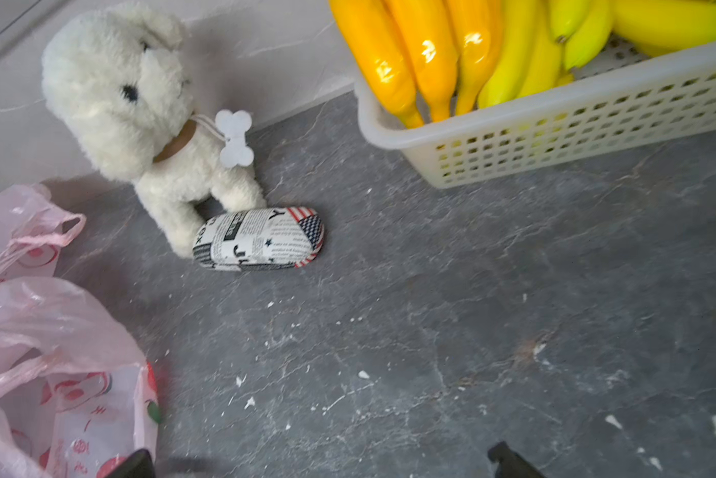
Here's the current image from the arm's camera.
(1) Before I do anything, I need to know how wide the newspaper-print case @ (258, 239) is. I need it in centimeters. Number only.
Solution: 6.2
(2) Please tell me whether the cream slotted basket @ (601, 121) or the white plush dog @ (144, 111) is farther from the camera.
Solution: white plush dog
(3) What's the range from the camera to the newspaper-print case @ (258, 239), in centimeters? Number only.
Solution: 34.2
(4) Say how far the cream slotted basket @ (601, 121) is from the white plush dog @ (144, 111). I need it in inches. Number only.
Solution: 13.4
